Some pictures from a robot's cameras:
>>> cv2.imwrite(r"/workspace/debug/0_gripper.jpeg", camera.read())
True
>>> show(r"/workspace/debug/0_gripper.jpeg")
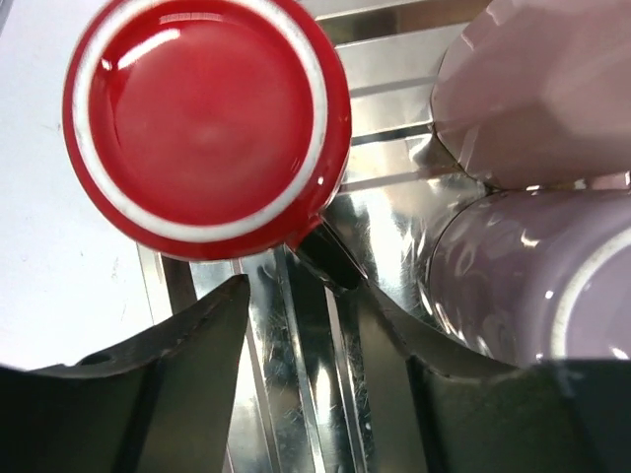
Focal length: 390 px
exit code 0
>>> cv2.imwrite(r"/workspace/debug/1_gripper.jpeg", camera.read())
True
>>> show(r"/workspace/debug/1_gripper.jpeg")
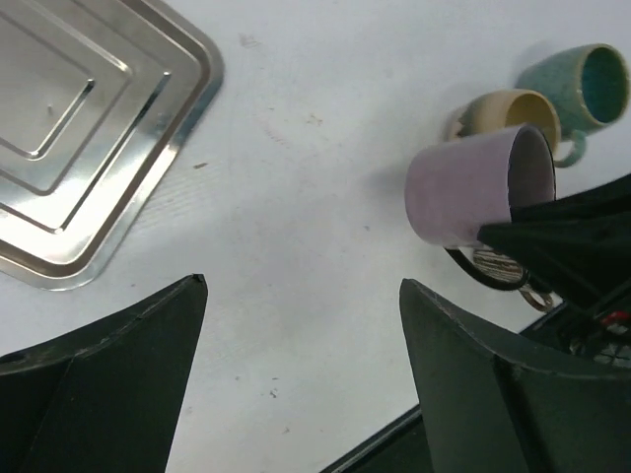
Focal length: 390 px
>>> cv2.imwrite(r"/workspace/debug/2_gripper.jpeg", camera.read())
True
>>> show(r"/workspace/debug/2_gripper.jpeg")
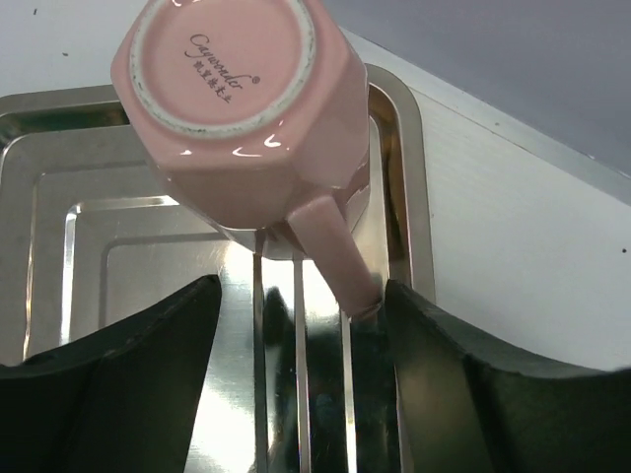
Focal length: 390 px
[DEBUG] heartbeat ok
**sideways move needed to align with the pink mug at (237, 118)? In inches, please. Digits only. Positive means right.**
-0.5

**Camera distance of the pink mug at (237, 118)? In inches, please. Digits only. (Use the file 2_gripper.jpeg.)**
3.7

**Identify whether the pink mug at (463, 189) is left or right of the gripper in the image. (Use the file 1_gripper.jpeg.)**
right

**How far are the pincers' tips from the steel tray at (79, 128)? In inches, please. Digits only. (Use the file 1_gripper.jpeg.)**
11.0

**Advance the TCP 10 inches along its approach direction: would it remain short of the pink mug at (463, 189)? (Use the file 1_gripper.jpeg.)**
no

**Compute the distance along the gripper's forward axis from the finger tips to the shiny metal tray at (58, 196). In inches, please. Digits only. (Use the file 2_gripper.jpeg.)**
3.0

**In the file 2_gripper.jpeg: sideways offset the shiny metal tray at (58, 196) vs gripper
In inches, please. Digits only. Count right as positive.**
-5.6

